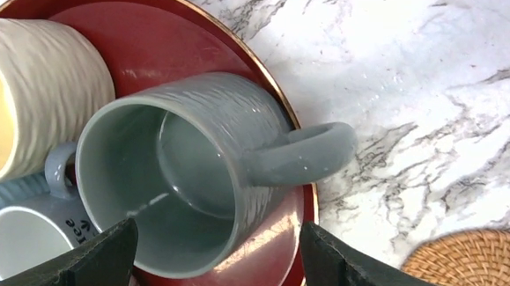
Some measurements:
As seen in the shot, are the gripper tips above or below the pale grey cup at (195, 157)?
below
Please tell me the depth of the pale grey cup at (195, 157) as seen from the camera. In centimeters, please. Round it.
around 22 cm
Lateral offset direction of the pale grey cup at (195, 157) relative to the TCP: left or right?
left
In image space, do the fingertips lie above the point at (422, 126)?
no
